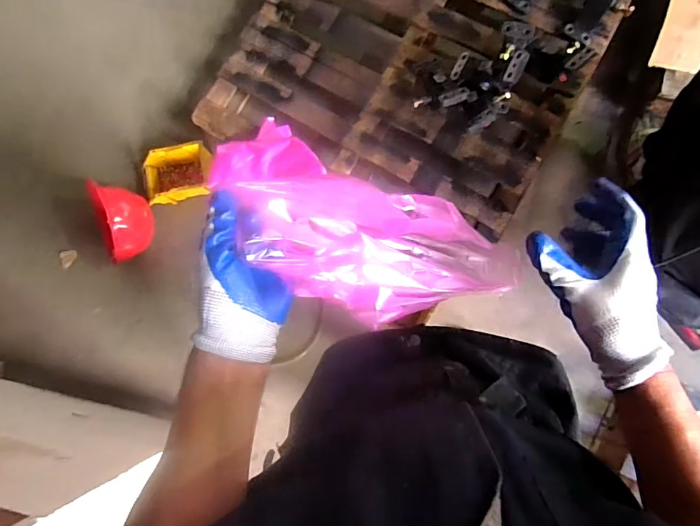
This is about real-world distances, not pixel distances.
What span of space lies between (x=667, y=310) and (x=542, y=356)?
25.95 inches

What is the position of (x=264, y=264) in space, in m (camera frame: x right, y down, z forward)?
(-0.072, 0.001, 0.382)

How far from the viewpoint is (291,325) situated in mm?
1391

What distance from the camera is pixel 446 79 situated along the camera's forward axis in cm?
128.8

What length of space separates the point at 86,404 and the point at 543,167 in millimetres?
1575

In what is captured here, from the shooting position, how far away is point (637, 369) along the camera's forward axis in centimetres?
36.2

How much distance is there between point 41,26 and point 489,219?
1898 millimetres

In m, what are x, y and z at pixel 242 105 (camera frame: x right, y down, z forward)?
(-0.363, -0.532, 1.535)

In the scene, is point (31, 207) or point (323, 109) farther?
point (31, 207)

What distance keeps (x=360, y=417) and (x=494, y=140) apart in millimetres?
1112

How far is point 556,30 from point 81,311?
1.781 m

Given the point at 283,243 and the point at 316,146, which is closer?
the point at 283,243

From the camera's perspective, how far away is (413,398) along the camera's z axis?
402mm

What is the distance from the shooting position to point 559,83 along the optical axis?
4.259ft

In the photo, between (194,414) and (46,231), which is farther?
(46,231)

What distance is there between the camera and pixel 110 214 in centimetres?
135.2

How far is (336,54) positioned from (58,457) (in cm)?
132.1

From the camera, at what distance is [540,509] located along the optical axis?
10.76 inches

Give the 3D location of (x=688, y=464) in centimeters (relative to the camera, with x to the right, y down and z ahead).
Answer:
(25.8, 15.3, 34.6)

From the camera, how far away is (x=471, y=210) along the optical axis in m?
1.259

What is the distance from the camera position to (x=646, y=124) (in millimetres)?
1310

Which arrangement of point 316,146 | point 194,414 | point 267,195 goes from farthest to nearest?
point 316,146
point 267,195
point 194,414

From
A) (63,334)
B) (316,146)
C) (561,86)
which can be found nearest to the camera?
(561,86)
